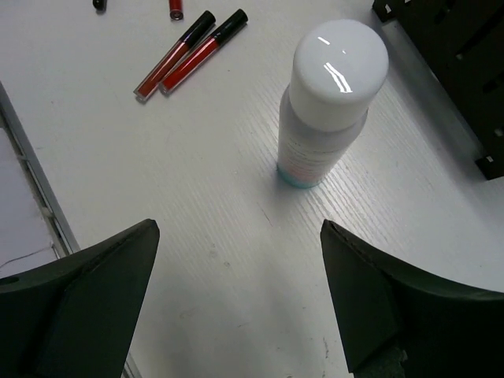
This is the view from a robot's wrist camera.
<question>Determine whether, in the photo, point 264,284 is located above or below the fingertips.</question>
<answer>below</answer>
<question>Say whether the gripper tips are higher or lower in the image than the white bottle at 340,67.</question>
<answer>lower</answer>
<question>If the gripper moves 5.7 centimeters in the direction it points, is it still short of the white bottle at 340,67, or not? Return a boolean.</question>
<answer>false</answer>
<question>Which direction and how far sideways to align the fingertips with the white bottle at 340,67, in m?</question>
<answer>right: 0.038</answer>
